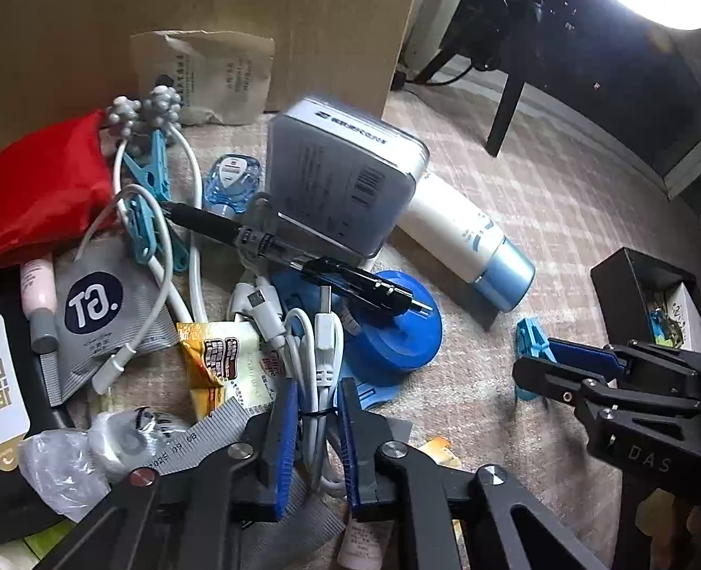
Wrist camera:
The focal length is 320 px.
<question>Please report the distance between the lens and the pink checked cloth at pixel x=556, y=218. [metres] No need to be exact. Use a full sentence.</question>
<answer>Looking through the camera, the pink checked cloth at pixel x=556, y=218 is about 0.25 metres away.</answer>
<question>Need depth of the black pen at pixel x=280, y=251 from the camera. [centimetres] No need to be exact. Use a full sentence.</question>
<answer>The black pen at pixel x=280, y=251 sits 14 centimetres from the camera.</answer>
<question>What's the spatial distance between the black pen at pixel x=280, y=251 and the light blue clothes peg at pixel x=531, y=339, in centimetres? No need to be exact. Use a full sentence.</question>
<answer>A straight line from the black pen at pixel x=280, y=251 to the light blue clothes peg at pixel x=531, y=339 would be 15 centimetres long.</answer>
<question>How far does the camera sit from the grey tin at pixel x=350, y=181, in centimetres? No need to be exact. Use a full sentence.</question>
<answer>The camera sees the grey tin at pixel x=350, y=181 at a depth of 13 centimetres.</answer>
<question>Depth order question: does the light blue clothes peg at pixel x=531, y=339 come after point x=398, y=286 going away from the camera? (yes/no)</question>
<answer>Yes</answer>
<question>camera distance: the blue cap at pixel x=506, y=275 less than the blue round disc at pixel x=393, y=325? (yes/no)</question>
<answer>No</answer>
